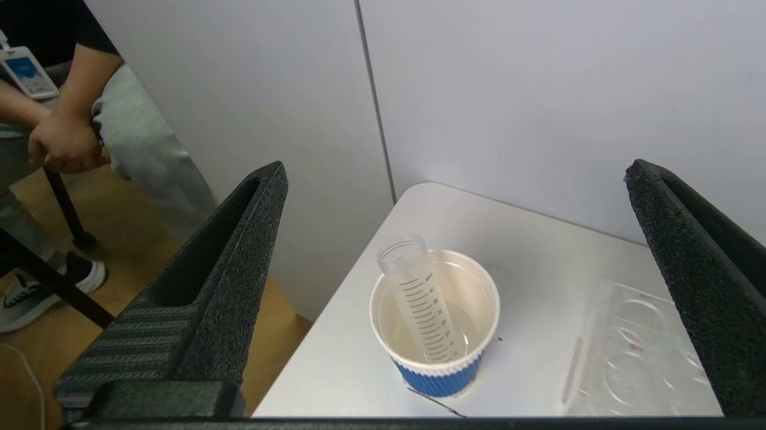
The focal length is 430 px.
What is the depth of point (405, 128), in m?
0.42
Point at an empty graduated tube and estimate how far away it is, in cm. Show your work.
Position in the image: (421, 297)
Endpoints: (399, 308), (440, 294)
Span in the image = √((440 − 399)² + (308 − 294)²) = 43 px
Physical span ≈ 2.9 cm
Distance from the camera = focal length × physical span / span in the image = 430 × 2.9 / 43 = 29.0 cm
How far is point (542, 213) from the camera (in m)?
0.42
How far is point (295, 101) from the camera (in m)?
0.47
